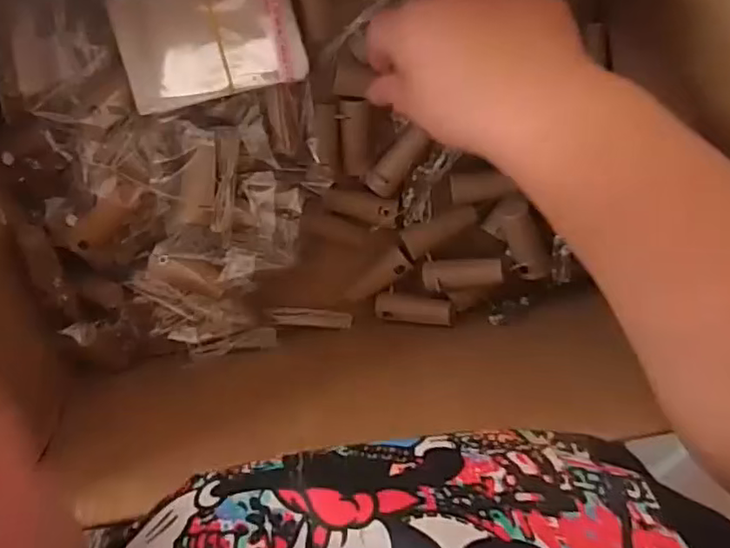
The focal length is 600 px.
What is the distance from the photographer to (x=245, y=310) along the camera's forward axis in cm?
41.8

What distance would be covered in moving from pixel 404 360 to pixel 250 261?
0.11 m

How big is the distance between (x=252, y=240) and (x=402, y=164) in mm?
106

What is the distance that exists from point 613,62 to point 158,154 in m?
0.28

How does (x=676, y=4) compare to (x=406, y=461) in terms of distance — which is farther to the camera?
(x=676, y=4)

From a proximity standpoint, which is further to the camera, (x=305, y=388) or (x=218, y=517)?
(x=305, y=388)

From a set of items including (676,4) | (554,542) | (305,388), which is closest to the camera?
(554,542)

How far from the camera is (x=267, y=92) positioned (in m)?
0.35

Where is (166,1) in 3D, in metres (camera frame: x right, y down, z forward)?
(-0.109, -0.150, 0.300)

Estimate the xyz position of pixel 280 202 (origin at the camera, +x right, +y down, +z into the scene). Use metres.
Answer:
(-0.055, -0.046, 0.368)

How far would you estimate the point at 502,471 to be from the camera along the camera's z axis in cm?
26.4

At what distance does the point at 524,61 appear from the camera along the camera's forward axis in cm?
26.3

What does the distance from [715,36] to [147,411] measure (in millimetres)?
354

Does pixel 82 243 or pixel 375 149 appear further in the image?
pixel 375 149

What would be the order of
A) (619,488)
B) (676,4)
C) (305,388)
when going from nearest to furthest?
(619,488) → (676,4) → (305,388)

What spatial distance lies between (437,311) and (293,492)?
0.18 m

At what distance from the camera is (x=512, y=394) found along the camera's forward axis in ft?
1.15

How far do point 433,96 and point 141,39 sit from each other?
0.523ft

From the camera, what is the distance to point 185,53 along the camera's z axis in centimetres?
31.1

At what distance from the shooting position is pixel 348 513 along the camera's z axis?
246 millimetres

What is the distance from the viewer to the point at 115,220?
31.7 centimetres

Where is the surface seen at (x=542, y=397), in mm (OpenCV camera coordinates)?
(88, 61, 344)

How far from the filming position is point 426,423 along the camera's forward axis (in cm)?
34.6
